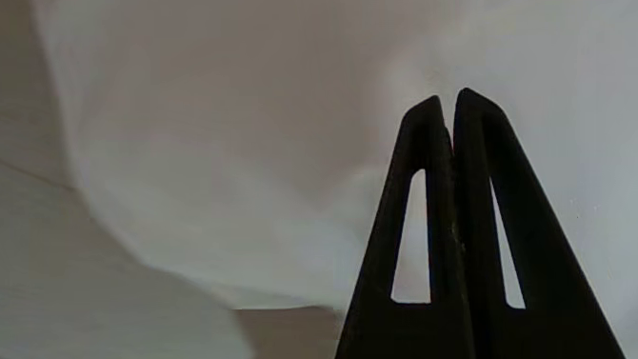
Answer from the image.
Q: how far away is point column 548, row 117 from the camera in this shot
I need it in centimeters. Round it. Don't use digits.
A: sixteen centimetres
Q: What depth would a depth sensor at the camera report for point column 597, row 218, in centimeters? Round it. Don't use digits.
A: seventeen centimetres
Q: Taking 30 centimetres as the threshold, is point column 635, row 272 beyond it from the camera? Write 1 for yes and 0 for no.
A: 0
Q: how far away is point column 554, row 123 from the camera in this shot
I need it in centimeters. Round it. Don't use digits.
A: sixteen centimetres
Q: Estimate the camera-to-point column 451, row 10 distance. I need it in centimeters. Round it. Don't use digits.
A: sixteen centimetres
